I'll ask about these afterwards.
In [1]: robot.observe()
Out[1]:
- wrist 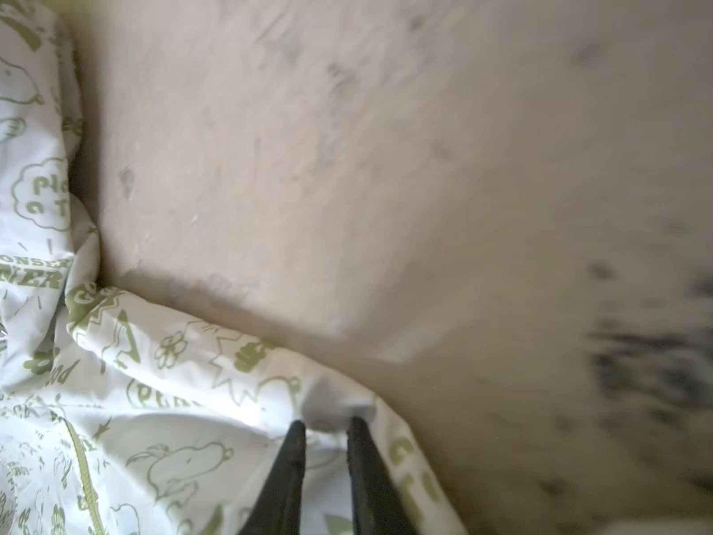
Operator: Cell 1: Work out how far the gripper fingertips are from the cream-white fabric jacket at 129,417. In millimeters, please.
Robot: 122 millimetres
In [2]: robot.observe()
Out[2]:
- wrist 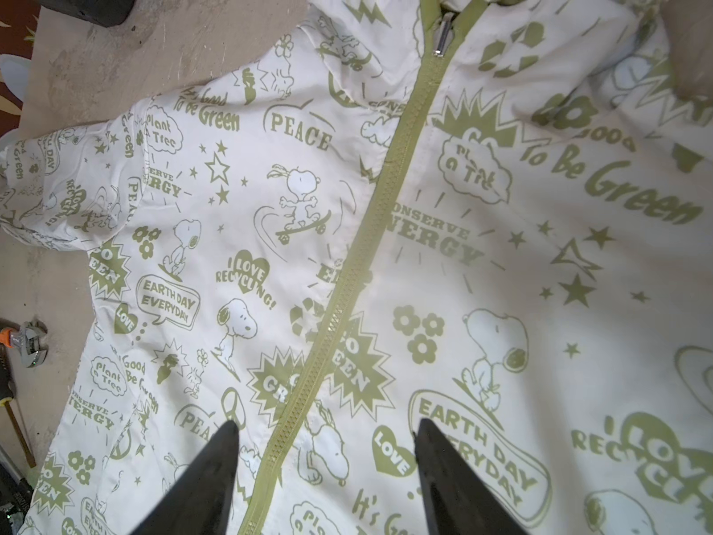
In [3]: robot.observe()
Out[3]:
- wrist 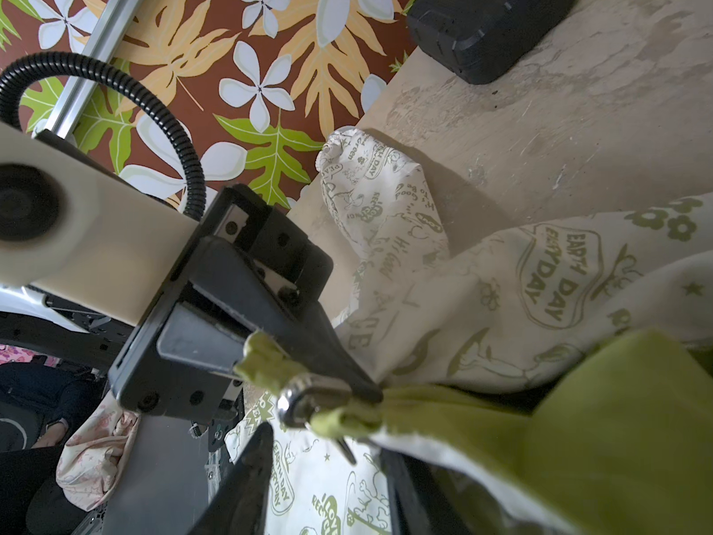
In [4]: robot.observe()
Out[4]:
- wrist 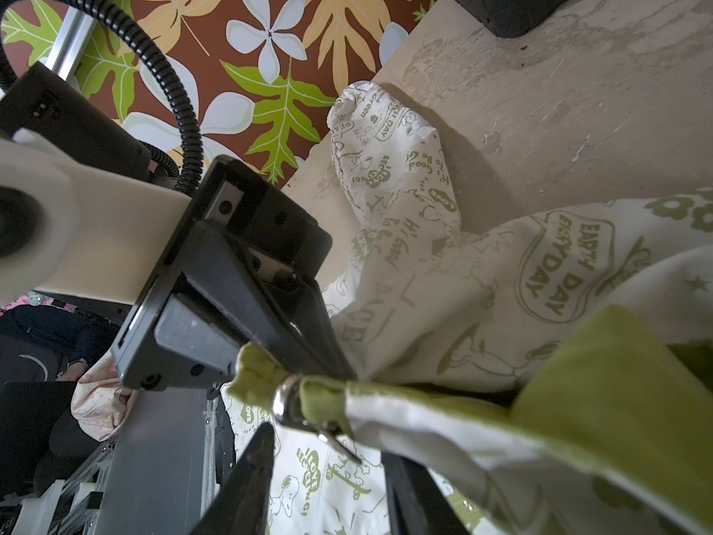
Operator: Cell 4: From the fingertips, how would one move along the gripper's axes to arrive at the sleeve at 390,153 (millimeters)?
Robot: right by 86 millimetres; up by 33 millimetres; forward by 372 millimetres
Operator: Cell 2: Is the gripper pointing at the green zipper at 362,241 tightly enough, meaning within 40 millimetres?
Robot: yes
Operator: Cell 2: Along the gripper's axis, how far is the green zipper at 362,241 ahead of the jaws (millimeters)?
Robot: 131 millimetres
